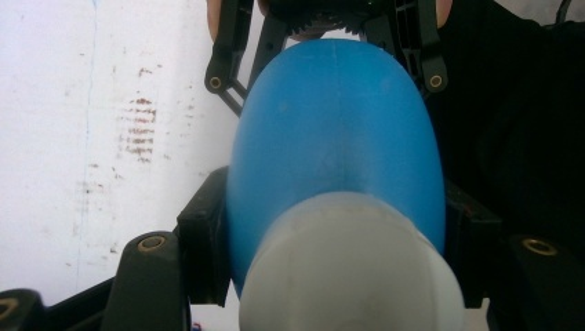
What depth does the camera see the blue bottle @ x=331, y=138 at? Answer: about 2.6 in
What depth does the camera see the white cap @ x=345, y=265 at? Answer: about 2.0 in
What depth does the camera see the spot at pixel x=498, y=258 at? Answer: about 2.7 in
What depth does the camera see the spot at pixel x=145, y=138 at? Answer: about 13.5 in
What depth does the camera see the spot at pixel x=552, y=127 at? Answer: about 13.7 in
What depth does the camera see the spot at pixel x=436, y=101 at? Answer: about 17.9 in
